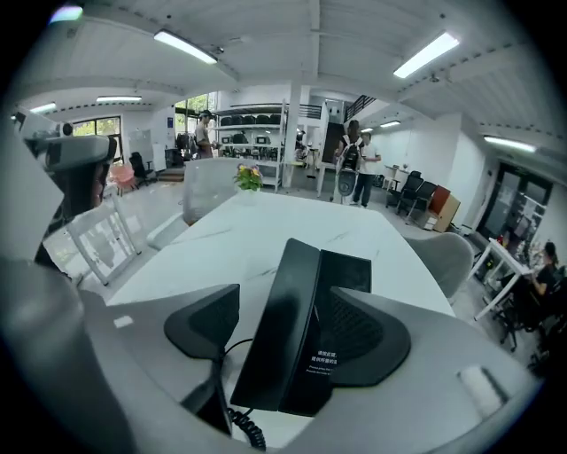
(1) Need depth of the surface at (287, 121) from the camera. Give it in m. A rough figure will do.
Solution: 2.8 m
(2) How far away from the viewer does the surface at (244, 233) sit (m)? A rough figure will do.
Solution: 0.4 m
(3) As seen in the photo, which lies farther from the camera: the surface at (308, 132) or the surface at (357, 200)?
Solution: the surface at (308, 132)
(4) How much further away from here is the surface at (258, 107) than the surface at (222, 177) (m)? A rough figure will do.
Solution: 1.7 m
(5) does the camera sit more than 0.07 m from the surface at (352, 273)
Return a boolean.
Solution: true
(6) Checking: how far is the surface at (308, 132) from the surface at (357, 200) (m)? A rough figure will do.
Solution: 5.6 m
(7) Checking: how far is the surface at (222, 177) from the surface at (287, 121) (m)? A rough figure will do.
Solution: 3.1 m
